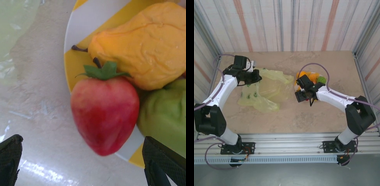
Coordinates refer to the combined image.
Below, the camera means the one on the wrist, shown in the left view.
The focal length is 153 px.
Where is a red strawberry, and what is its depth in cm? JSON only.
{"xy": [105, 112], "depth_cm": 11.4}
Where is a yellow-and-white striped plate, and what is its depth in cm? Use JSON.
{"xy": [86, 23], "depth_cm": 16.2}
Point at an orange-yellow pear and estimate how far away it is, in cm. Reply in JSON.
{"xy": [148, 42], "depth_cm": 10.8}
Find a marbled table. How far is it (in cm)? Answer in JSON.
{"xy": [35, 100], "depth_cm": 16.7}
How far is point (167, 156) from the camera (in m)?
0.07
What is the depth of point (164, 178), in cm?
7.9
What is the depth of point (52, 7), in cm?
17.0
